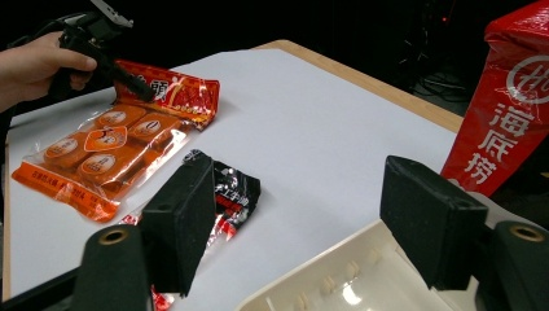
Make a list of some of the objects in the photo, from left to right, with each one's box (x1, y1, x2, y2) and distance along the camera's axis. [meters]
1. black red snack packet: [184, 149, 260, 245], 0.306 m
2. white plastic tray: [237, 220, 478, 311], 0.243 m
3. red food bag: [440, 1, 549, 200], 0.165 m

